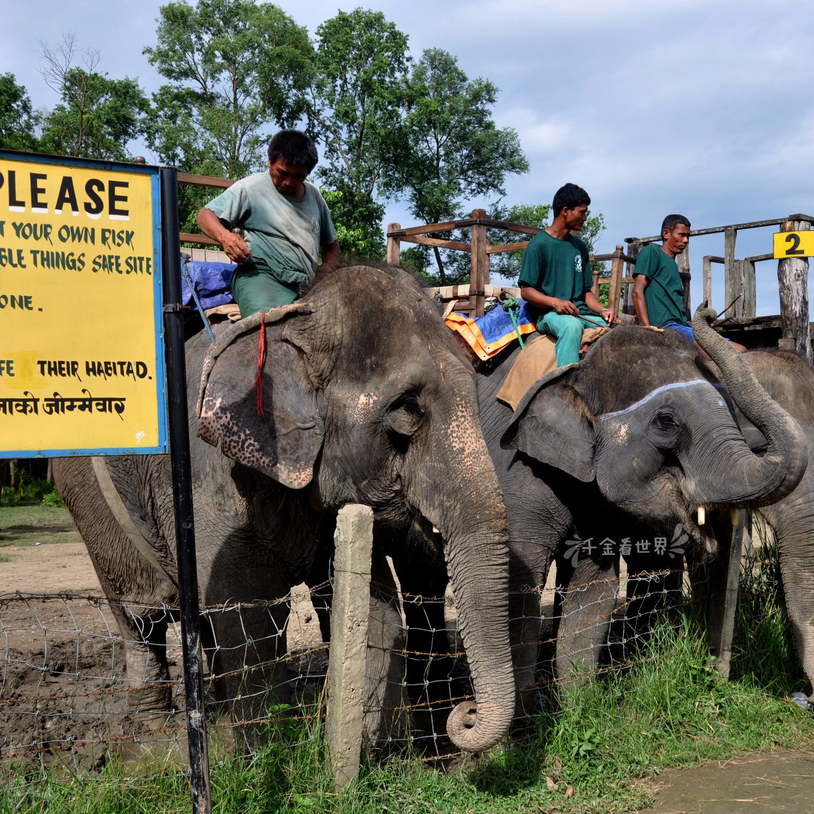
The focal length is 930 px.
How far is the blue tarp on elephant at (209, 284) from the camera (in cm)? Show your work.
Edge pixels: (181, 282), (231, 282)
Actual size ≈ 28.6 cm
Size in pixels = 231 - 181 = 50 px
Depth = focal length · actual size / size in pixels = 930 · 28.6 / 50 = 532.0 cm
